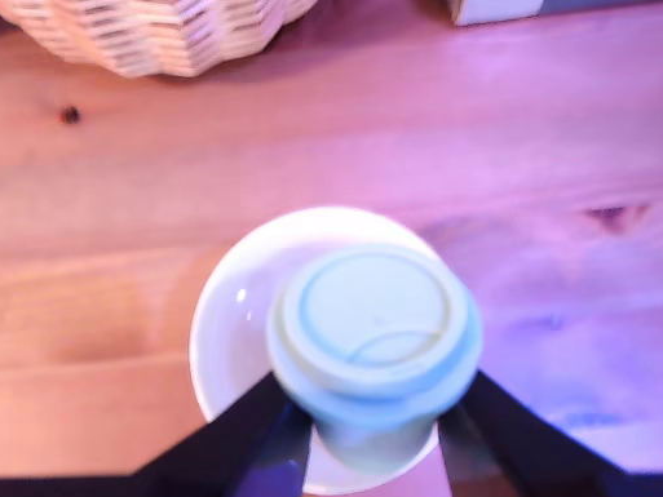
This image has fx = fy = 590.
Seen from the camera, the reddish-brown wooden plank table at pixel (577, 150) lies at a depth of 11in.
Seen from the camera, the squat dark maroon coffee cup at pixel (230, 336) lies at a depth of 7in.
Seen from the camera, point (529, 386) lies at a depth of 10in.
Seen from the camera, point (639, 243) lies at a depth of 10in.
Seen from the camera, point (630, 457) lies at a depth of 9in.
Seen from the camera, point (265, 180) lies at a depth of 11in.
